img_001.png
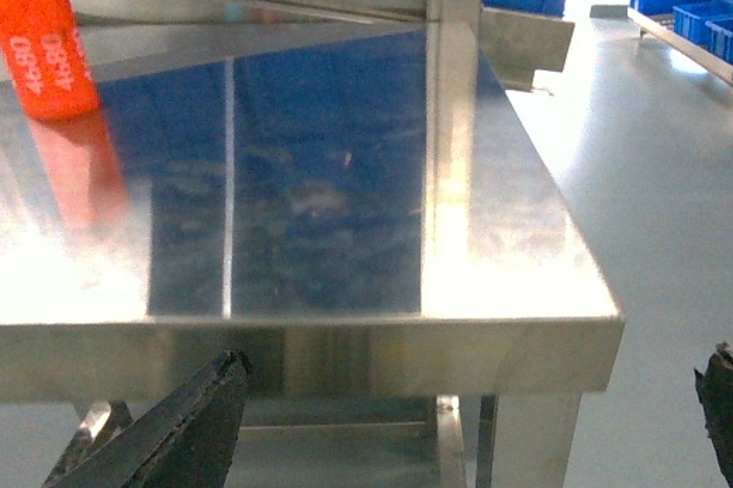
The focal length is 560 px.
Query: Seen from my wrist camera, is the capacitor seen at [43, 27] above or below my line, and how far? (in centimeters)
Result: Up: 0.9 cm.
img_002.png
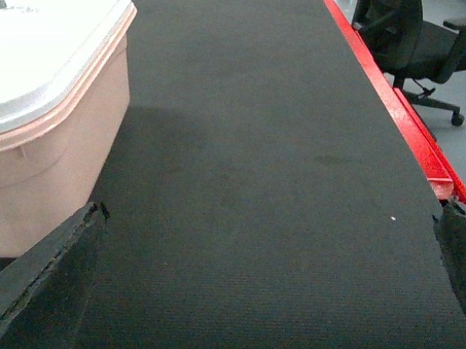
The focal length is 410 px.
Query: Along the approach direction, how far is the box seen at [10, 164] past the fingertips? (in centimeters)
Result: 14.5 cm.
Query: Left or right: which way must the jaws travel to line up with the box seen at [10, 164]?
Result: Left.
